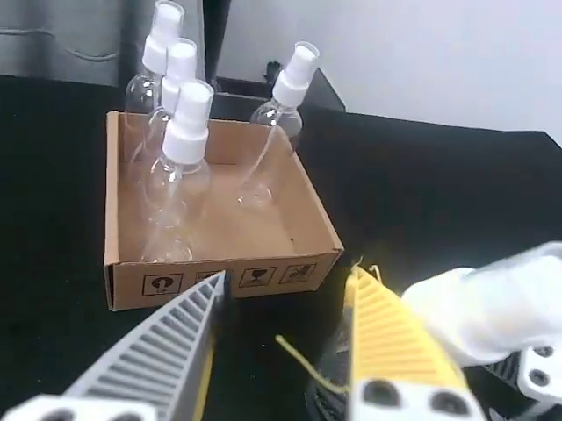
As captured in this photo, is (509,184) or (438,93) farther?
(438,93)

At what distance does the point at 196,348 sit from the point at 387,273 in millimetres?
288

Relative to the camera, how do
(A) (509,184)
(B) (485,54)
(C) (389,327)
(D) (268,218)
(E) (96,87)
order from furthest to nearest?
(B) (485,54), (A) (509,184), (E) (96,87), (D) (268,218), (C) (389,327)

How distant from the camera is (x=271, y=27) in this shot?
5.358 feet

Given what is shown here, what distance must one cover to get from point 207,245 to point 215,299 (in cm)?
20.7

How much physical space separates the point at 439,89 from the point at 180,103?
847 millimetres

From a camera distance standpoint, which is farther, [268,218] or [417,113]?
[417,113]

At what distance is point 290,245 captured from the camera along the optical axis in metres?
0.34

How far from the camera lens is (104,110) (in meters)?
0.41

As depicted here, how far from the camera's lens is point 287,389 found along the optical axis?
10.05 inches

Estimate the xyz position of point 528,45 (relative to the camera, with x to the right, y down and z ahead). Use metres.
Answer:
(0.459, -0.286, 0.712)

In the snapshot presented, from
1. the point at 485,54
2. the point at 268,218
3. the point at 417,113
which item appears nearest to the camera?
the point at 268,218

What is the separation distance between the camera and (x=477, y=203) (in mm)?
470

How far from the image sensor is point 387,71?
106.0 centimetres

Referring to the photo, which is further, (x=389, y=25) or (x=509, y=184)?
(x=389, y=25)

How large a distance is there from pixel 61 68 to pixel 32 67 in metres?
0.04

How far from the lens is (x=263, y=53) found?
170.6 centimetres

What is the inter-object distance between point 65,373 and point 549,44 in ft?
2.72

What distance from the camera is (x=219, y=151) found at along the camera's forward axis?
378 millimetres

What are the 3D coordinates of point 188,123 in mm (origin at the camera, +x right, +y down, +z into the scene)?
(-44, -43, 209)

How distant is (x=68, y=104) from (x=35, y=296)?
0.713 feet

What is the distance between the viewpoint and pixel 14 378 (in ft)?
0.72

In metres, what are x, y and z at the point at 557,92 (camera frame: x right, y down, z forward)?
(0.484, -0.191, 0.675)
